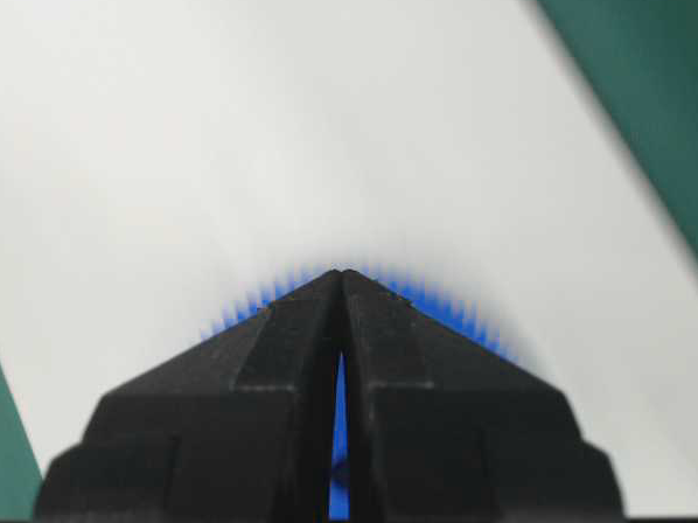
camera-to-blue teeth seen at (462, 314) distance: 26 cm.
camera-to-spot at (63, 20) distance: 29 cm.
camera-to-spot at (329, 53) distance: 29 cm.
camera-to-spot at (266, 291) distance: 27 cm.
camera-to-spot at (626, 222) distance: 27 cm.
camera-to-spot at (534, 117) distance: 28 cm.
